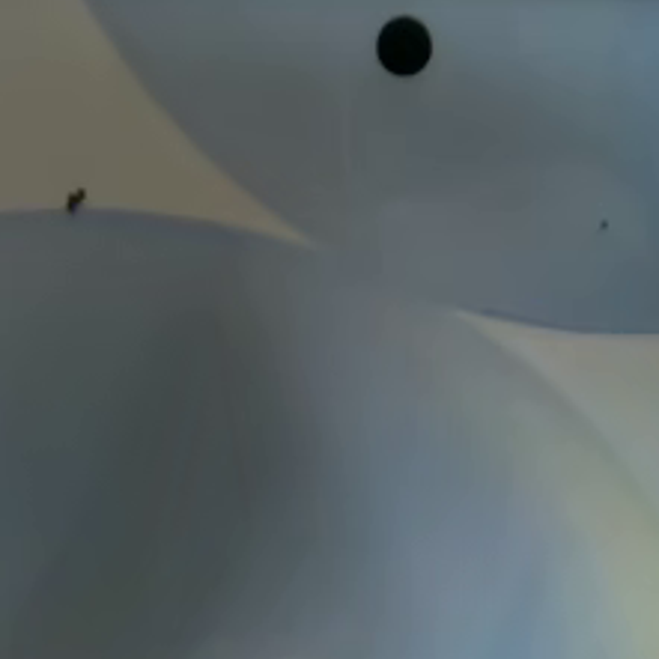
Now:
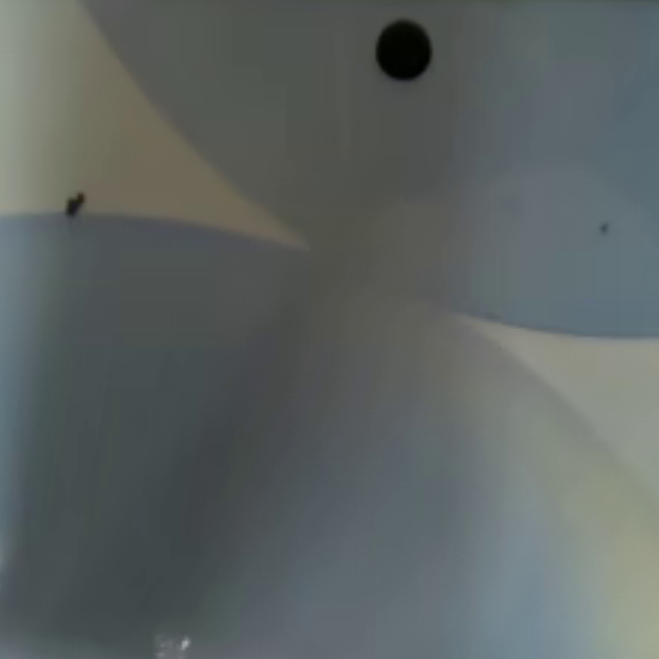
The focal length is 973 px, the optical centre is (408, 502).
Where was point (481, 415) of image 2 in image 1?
moved
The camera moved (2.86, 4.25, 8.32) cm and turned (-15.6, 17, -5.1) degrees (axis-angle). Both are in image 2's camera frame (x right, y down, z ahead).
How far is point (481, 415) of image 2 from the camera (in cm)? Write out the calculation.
Same point in image 1: it moved, so can't triangulate
Estimated depth ≈ 6.7 cm
